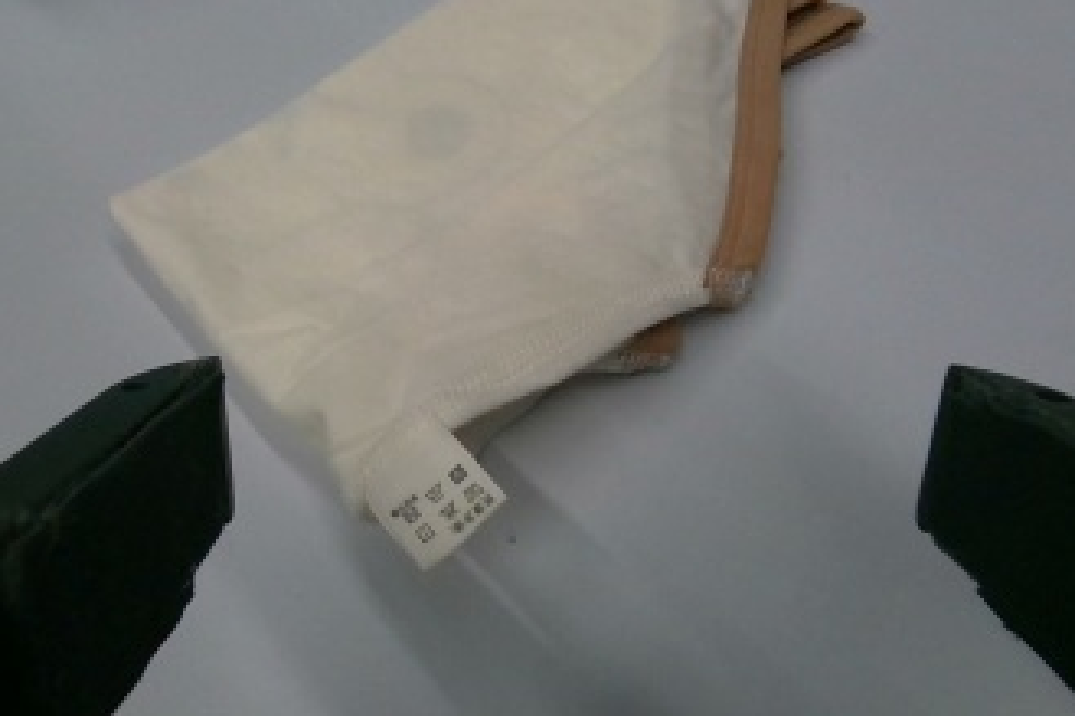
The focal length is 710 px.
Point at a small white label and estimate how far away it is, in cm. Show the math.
Pixel: (432, 495)
Edge pixels: (390, 534), (471, 459)
Size in pixels = √((471 - 390)² + (534 - 459)²) = 110 px
Physical size ≈ 1.9 cm
Depth = focal length · physical size / size in pixels = 710 · 1.9 / 110 = 12.3 cm
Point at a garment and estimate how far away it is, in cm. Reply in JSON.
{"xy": [485, 207], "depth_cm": 19.1}
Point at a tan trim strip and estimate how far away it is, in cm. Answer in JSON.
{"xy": [740, 246], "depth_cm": 16.9}
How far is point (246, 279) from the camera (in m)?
0.183
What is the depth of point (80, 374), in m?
0.185
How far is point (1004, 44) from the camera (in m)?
0.217
